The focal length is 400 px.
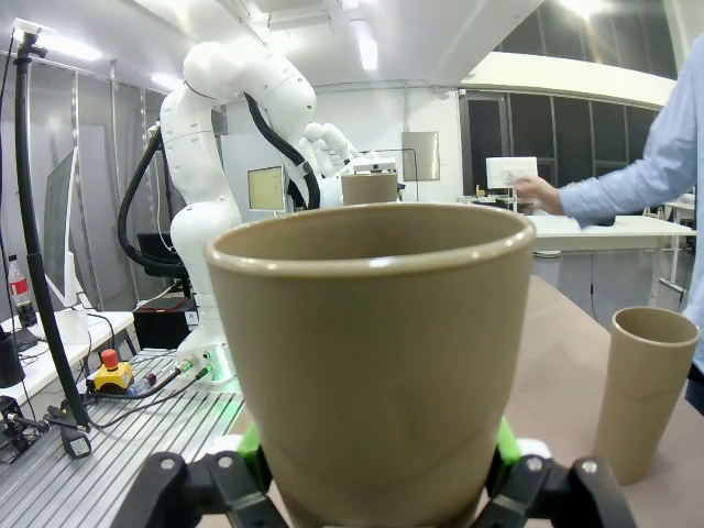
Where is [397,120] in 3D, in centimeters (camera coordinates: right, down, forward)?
(64.0, -218.9, 518.6)

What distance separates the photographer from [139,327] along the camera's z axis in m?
2.170

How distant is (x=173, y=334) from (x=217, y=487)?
2.327 m

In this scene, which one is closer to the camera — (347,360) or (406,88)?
(347,360)

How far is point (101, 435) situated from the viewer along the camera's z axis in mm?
633

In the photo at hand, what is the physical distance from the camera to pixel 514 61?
477.8 cm

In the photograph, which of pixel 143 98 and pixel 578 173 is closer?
pixel 143 98

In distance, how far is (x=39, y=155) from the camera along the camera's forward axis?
2597mm

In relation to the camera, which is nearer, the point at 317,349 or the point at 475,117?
the point at 317,349

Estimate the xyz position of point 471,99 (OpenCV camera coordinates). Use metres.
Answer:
(1.723, -2.567, 5.123)

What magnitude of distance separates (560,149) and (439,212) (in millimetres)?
6294

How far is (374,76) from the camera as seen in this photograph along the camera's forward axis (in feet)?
15.674

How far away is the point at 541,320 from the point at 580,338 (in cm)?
10.2

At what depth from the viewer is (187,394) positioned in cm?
79.3

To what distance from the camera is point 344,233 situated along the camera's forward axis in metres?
0.128

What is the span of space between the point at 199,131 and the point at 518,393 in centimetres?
72.7

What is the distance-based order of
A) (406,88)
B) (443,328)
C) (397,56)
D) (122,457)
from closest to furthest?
(443,328) → (122,457) → (397,56) → (406,88)

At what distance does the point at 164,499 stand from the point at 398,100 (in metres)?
5.662

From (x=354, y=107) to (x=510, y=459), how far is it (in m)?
5.622

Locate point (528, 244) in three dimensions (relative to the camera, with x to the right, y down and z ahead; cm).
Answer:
(3.5, -0.7, 7.3)

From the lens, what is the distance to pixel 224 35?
10.419 feet

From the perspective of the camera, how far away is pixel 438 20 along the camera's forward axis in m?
2.981

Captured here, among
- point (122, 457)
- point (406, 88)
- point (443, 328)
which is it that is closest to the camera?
point (443, 328)
